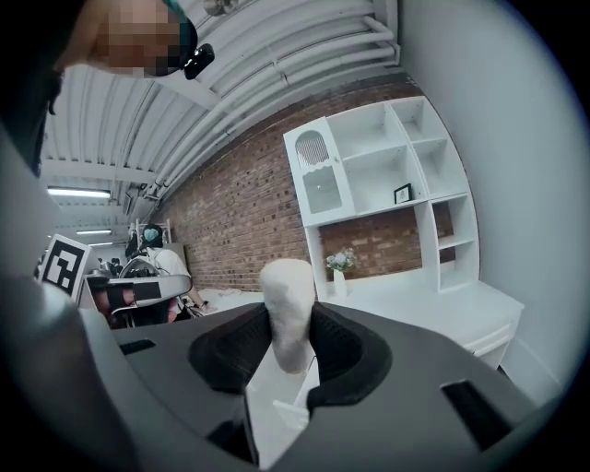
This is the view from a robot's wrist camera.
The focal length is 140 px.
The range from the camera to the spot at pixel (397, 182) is 76.8 centimeters.
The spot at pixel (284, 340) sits 8.9 centimeters from the camera.
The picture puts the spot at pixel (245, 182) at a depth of 134.1 centimeters.
